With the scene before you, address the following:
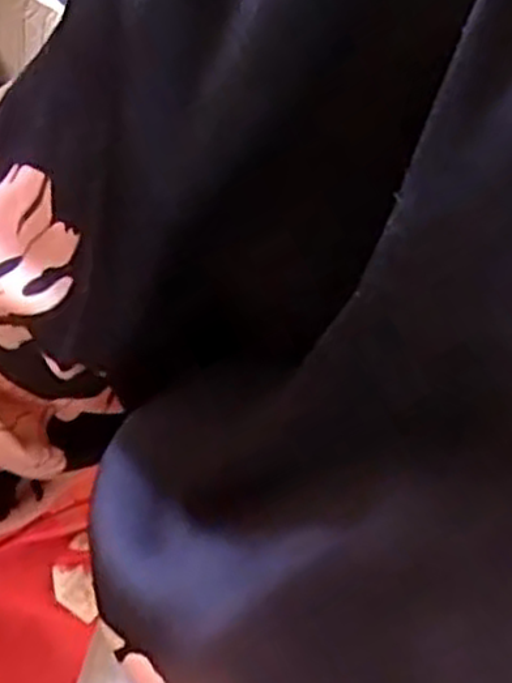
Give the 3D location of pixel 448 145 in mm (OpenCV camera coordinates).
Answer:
(35, -36, 168)

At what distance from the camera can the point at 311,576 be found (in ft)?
0.719

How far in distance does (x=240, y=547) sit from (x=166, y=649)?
0.098ft

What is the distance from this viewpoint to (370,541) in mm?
215

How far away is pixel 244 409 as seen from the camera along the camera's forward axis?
226mm

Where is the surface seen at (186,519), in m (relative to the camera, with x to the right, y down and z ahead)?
(-0.019, 0.044, 0.242)

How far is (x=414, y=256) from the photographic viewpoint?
0.585 ft

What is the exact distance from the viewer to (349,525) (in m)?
0.217

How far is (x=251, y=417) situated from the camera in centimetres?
22.5

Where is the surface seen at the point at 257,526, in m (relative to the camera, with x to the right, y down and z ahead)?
(-0.001, 0.043, 0.232)

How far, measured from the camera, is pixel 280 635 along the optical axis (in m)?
0.223

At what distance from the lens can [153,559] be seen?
0.239 m

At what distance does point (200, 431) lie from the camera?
0.770 ft
